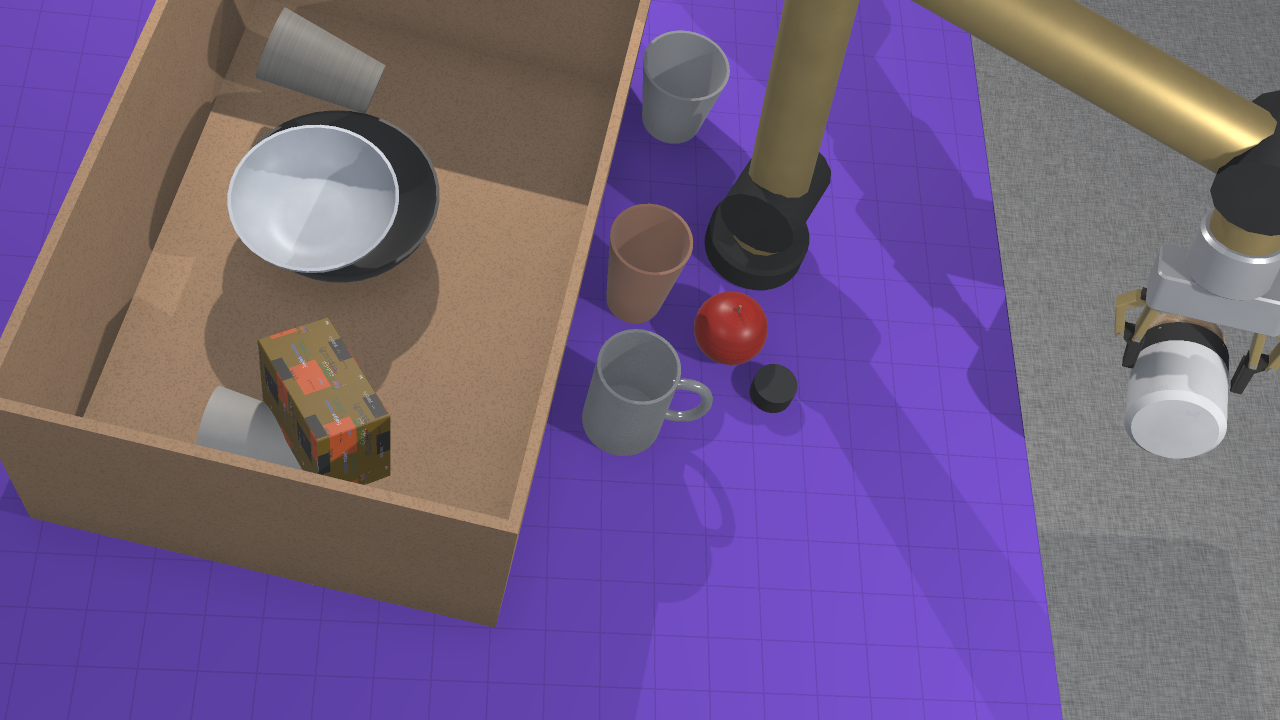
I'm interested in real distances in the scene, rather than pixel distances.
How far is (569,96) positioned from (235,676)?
67.0cm

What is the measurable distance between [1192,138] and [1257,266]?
0.13 m

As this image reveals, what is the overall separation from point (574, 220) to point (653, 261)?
0.326ft

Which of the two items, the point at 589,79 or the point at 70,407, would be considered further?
the point at 589,79

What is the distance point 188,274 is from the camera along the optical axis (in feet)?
4.61

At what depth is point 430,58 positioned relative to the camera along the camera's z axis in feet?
5.13

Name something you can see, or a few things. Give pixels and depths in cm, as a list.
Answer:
- cylinder (773,388): 142.5 cm

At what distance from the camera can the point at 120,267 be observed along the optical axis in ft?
4.36

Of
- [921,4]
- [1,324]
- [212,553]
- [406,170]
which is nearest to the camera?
[921,4]

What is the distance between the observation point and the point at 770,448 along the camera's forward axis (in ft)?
4.66

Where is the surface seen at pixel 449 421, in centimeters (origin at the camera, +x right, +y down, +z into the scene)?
(-17.2, 5.5, 137.8)

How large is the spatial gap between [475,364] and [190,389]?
9.98 inches

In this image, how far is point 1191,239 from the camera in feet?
8.94

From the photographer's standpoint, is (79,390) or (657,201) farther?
(657,201)

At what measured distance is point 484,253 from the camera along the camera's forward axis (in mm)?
1465

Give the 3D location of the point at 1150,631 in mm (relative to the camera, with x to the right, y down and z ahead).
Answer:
(786, 418, 2354)

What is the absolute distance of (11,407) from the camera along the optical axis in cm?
109.2

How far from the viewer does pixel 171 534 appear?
4.100ft
